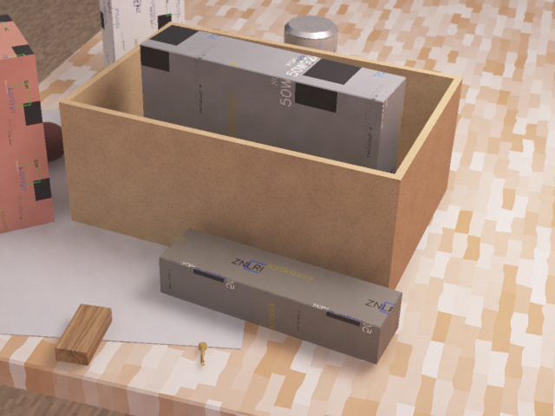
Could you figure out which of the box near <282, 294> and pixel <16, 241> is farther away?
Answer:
Checking the box near <282, 294> against pixel <16, 241>, the farther from the camera turns out to be pixel <16, 241>.
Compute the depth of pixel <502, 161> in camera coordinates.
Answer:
The camera is separated from pixel <502, 161> by 0.991m.
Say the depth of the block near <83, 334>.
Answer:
Looking through the camera, the block near <83, 334> is about 0.724m away.
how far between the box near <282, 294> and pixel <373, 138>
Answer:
The segment joining the box near <282, 294> and pixel <373, 138> has a length of 0.141m.
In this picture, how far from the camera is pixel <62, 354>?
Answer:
The camera is separated from pixel <62, 354> by 0.714m.
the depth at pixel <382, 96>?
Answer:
The distance from the camera to pixel <382, 96> is 0.741m.
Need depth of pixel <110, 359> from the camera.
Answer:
The camera depth at pixel <110, 359> is 0.723m.
